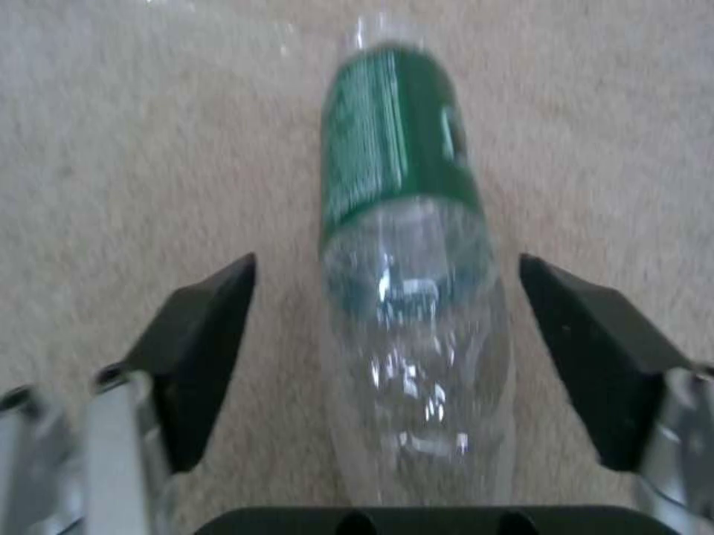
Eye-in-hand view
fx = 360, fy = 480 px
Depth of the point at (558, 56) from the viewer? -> Around 216 mm
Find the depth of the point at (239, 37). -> Around 210 mm
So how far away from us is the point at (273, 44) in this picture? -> Around 211 mm
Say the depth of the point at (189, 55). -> Around 203 mm
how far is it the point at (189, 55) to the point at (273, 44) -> Around 47 mm
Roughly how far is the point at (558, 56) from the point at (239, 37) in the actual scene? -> Around 189 mm
